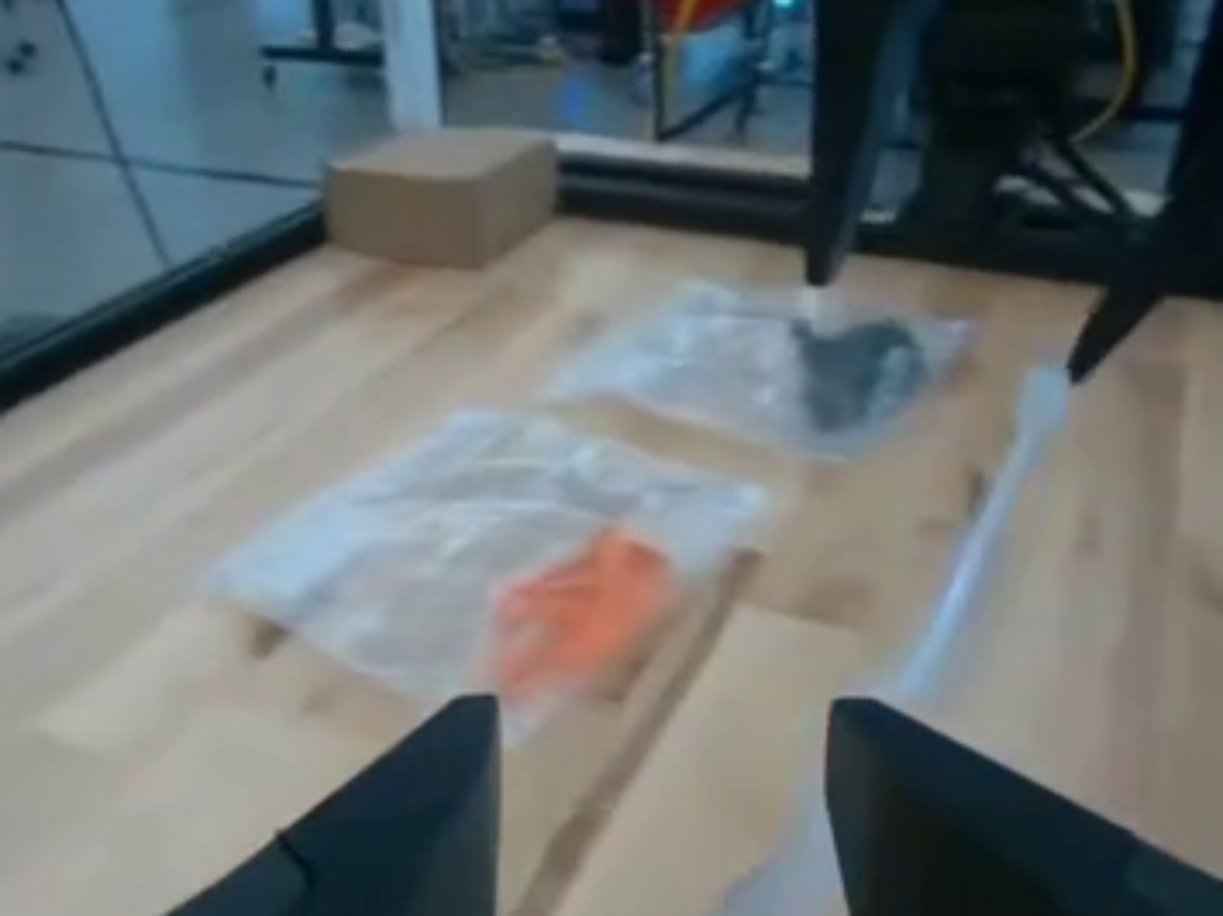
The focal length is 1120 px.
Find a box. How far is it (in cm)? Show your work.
Position in the image: (439, 201)
Edge pixels: (325, 198), (556, 198)
Size in the image = 556 − 325 = 231 px
Real size ≈ 14.2 cm
Distance = focal length × real size / size in the image = 1120 × 14.2 / 231 = 68.8 cm
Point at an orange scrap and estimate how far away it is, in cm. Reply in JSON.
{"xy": [577, 614], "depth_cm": 37.4}
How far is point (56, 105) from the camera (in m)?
4.216
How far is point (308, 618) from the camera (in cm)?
38.0
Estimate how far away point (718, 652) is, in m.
0.362
